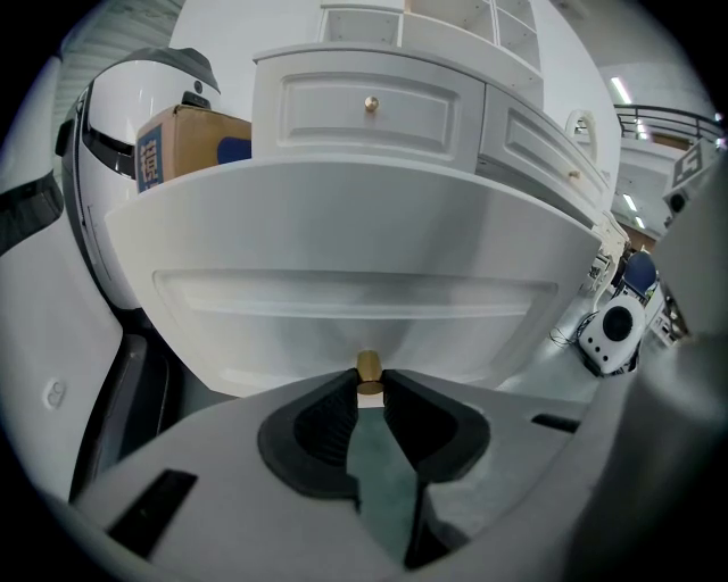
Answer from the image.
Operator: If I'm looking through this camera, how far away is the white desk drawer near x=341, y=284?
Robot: Around 11 cm.
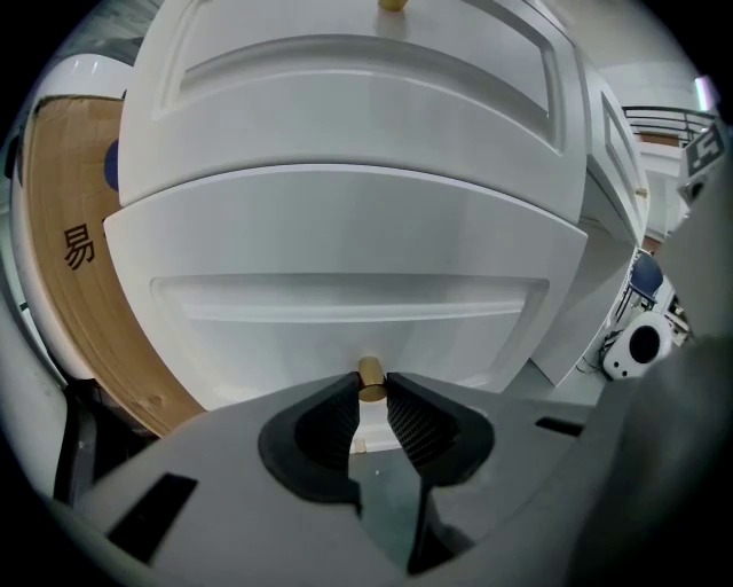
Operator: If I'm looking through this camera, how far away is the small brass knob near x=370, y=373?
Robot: Around 11 cm.
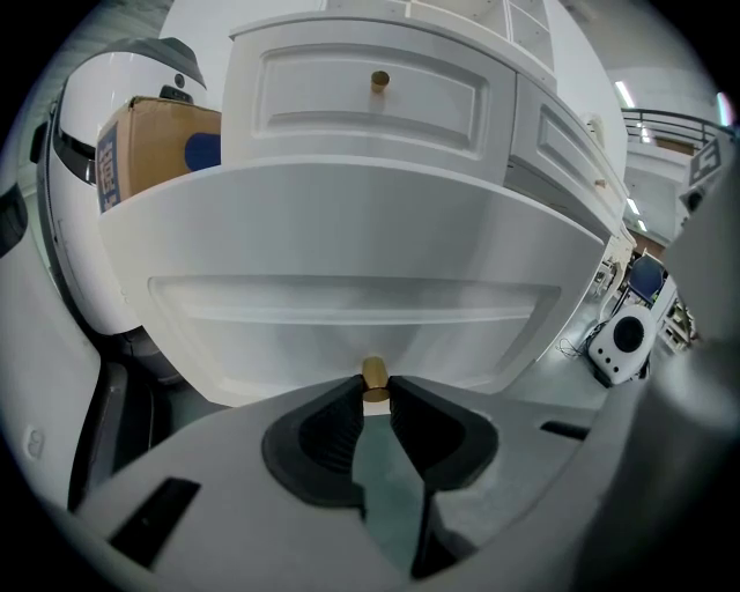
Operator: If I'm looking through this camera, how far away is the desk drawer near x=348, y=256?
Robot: Around 10 cm.
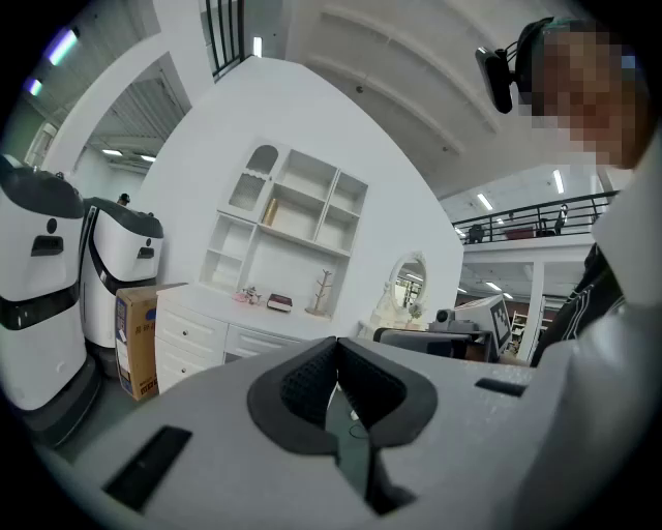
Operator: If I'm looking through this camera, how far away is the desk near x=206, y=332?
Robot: Around 56 cm.
